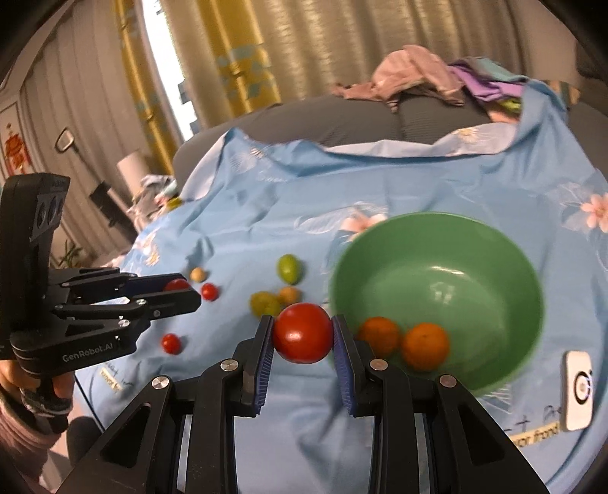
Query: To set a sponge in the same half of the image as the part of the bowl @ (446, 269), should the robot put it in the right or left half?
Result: right
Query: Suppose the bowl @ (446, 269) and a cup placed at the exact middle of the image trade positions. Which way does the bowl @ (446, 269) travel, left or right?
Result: left
